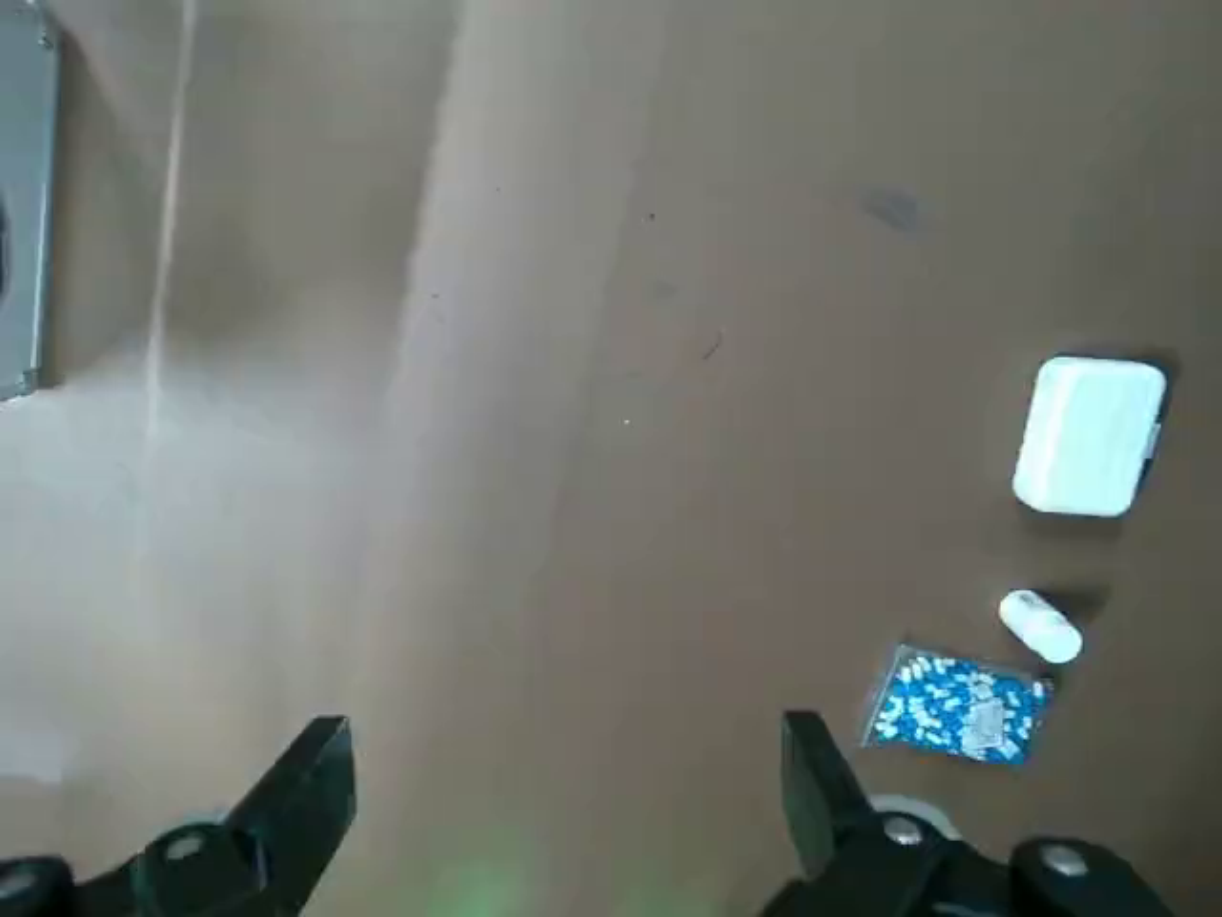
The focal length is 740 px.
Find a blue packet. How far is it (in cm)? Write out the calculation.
Location: (948, 705)
Opposite edges: (880, 693), (1036, 729)
Apparent span = sqrt((1036 - 880)^2 + (729 - 693)^2) = 160 px
Real span ≈ 13.4 cm
Distance from the camera = focal length * real span / apparent span = 740 * 13.4 / 160 = 62.0 cm
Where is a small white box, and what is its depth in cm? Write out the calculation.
Location: (1093, 421)
Opposite edges: (1072, 512), (1107, 359)
Apparent span = sqrt((1107 - 1072)^2 + (512 - 359)^2) = 157 px
Real span ≈ 10.6 cm
Distance from the camera = focal length * real span / apparent span = 740 * 10.6 / 157 = 50.0 cm
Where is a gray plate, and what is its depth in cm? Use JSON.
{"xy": [31, 75], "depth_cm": 44.3}
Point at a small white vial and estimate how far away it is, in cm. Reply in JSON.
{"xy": [1028, 616], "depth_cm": 54.4}
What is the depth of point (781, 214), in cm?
49.2
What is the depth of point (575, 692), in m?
0.589
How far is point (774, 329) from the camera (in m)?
0.513
